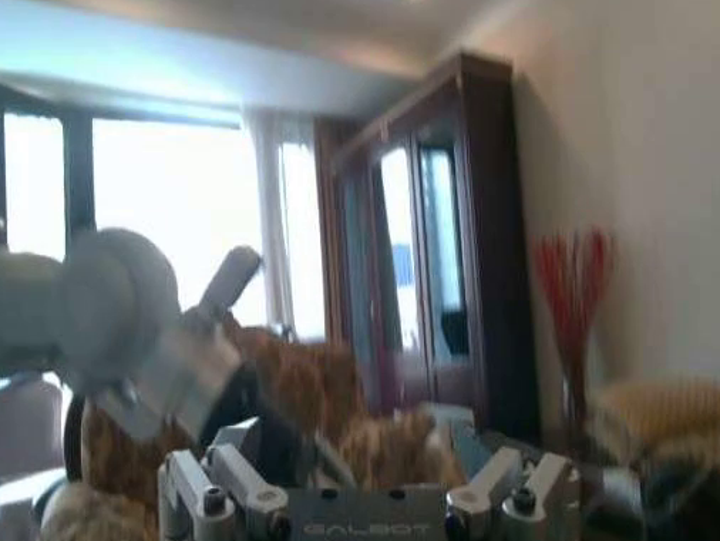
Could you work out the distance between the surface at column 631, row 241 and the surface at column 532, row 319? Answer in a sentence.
I'd say 0.63 m.
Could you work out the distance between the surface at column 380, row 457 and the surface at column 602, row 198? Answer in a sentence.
I'd say 1.65 m.
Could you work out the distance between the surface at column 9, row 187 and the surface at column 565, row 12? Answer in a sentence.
I'd say 3.18 m.
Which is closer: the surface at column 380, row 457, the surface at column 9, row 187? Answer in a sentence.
It's the surface at column 380, row 457.
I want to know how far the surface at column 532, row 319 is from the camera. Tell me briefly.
About 2.73 m.
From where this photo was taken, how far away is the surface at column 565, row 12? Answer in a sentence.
The surface at column 565, row 12 sits about 2.53 m away.
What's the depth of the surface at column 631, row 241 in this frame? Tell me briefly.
Approximately 2.25 m.
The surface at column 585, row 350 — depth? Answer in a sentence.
The camera is 2.38 m from the surface at column 585, row 350.
